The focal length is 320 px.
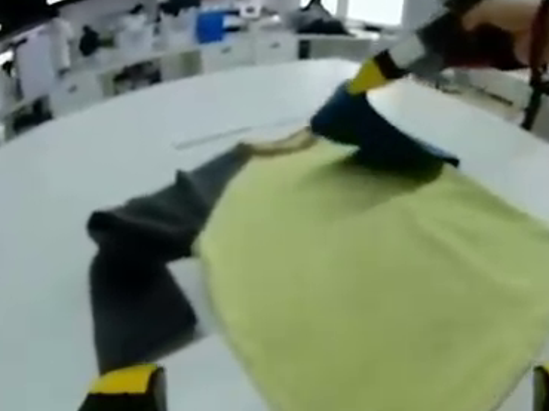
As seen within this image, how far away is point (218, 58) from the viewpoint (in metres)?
2.13

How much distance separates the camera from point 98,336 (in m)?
0.21

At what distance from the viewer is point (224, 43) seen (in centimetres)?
210.4

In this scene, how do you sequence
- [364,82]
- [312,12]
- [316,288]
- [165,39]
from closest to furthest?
[316,288]
[364,82]
[165,39]
[312,12]

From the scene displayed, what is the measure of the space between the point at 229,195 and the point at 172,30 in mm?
2242

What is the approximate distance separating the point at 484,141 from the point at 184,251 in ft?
1.77

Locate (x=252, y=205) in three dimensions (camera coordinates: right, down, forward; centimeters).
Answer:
(-2.3, 0.0, 33.1)

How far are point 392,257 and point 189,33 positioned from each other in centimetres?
240.9

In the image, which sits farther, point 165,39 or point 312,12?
point 312,12

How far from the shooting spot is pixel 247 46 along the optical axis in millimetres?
2185

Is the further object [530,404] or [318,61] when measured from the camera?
[318,61]

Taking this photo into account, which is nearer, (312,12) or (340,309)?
(340,309)

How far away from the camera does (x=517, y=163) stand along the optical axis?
0.42m

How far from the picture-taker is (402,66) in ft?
0.76

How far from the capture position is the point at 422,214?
0.30 meters

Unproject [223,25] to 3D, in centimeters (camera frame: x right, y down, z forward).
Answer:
(-46.9, -138.7, 216.4)

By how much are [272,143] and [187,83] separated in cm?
59.1

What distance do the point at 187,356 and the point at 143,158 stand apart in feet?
1.17

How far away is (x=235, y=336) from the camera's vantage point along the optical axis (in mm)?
207

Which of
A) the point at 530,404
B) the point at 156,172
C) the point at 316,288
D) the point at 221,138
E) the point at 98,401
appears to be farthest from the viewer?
the point at 221,138

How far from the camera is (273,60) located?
232.3cm

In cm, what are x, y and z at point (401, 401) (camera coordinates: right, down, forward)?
(7.2, 11.9, 15.3)

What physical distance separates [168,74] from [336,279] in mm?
4602
